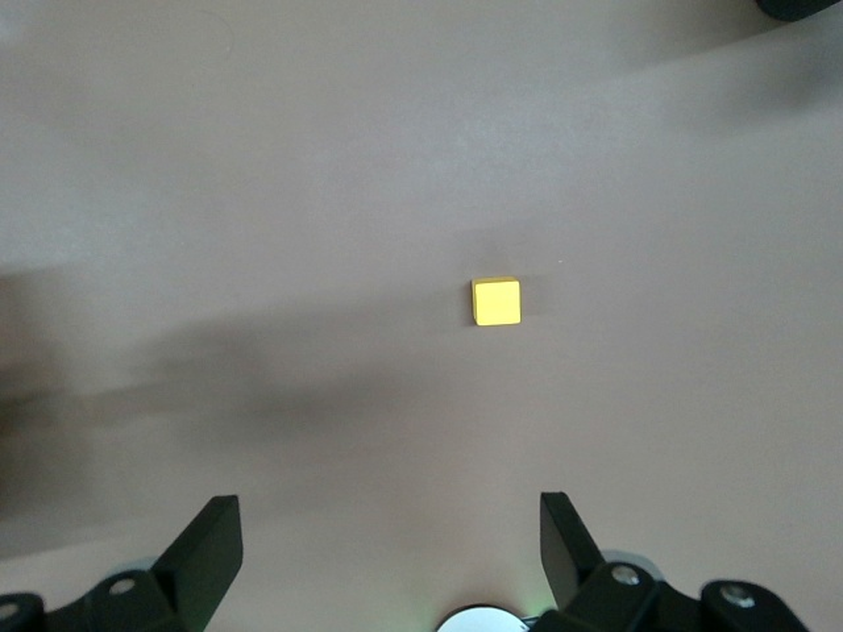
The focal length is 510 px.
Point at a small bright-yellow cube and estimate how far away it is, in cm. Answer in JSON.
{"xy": [495, 295], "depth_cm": 58.2}
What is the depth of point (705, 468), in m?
0.673
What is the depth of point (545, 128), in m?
0.590
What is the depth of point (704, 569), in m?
0.704
